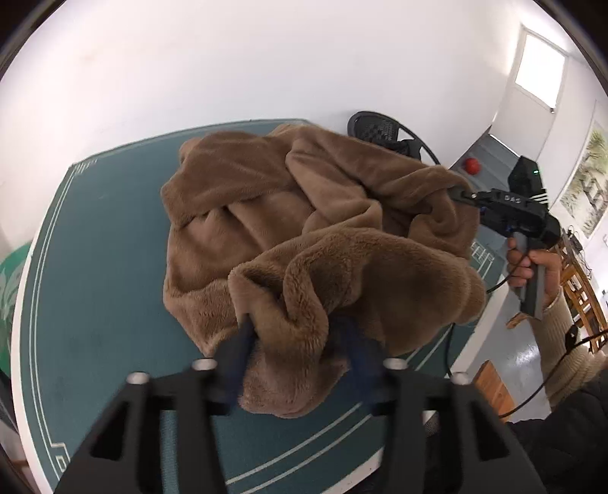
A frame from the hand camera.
In camera coordinates, the point at [356, 295] has a depth of 11.7 cm.
When the point at [235, 206] and the point at [124, 176] are compared by distance to the camera, the closer is the point at [235, 206].
In the real scene, the point at [444, 218] and the point at [270, 338] are separated by 23.8 cm, point to point.
The image puts the point at [219, 139] at a depth of 27.9 cm.
The distance from the point at [222, 117] to the point at [124, 176] is 32.2 cm.
The camera sees the point at [270, 338] at a depth of 9.5 cm.
From the viewpoint of this photo, the point at [444, 218] is 23.1 cm away.
The scene depth at the point at [222, 117] is 52.4 cm.
